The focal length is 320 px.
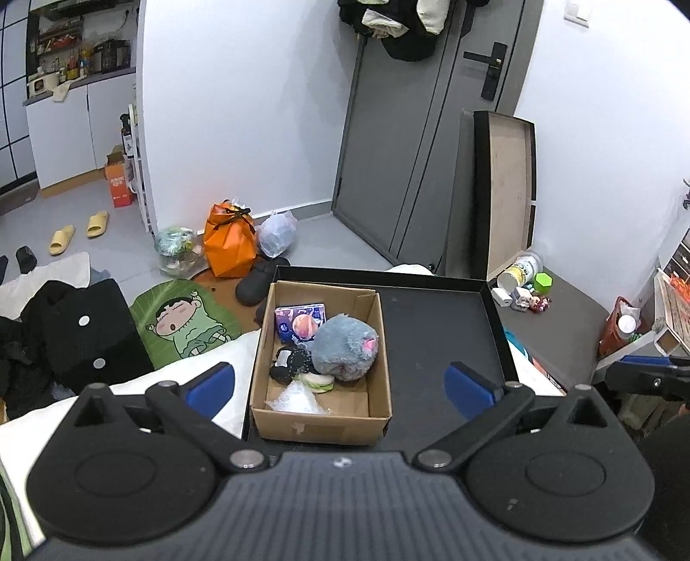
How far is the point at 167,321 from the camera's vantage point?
39.59 inches

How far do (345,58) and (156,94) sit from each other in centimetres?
80.5

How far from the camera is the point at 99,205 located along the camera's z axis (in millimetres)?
1462

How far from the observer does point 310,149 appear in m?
1.381

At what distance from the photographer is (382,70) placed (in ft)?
3.645

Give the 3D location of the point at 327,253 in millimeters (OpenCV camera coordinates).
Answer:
(-61, -153, 1448)

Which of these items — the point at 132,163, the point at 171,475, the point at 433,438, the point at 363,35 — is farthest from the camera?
the point at 132,163

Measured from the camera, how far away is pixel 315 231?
156.0 cm

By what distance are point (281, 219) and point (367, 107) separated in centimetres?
63.0

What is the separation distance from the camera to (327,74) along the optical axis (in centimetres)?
116.1

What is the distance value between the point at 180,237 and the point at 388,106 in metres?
0.979

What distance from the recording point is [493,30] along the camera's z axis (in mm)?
683

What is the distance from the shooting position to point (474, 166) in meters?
0.611

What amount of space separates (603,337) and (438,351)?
0.487 meters

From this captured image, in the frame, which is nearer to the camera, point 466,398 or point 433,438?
point 466,398

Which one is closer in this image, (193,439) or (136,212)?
(193,439)

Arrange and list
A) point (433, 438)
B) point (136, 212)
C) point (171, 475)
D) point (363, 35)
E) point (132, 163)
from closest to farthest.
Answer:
1. point (171, 475)
2. point (433, 438)
3. point (363, 35)
4. point (132, 163)
5. point (136, 212)

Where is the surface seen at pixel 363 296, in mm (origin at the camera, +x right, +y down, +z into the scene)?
(33, 13, 462)

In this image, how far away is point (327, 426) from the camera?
1.071 ft

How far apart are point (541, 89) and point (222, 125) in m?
1.109

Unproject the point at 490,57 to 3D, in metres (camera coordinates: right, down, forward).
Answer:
(0.466, -0.720, 0.732)

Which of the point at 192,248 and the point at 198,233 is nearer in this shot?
the point at 192,248

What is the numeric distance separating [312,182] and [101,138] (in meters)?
1.550
